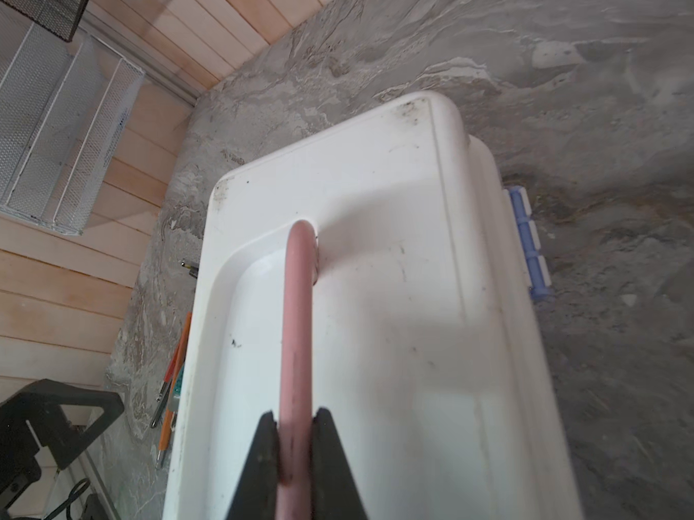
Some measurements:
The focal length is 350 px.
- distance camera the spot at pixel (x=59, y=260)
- 23.7 in
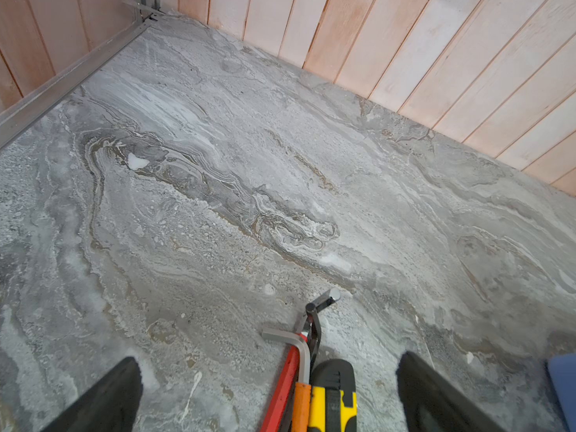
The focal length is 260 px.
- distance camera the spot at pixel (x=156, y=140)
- 11.2 in
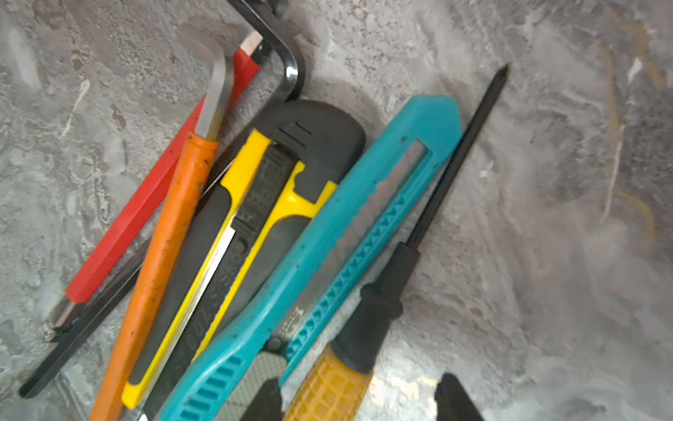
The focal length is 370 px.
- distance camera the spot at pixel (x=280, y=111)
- 5.0 in
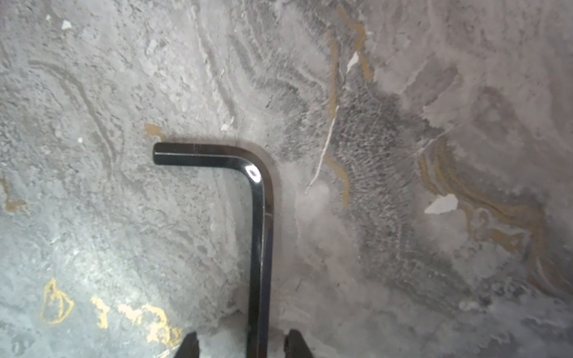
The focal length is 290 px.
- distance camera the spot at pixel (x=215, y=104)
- 4.4 in
